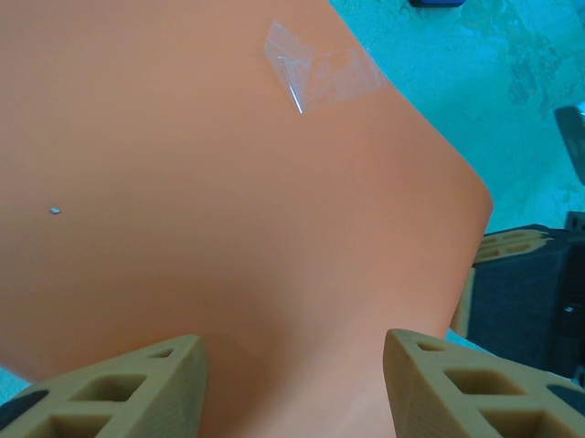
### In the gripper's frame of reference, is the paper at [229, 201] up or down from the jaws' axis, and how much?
3.1 cm up

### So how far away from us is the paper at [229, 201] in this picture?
Approximately 10.2 cm

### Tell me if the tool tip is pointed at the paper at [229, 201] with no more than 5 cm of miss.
Yes

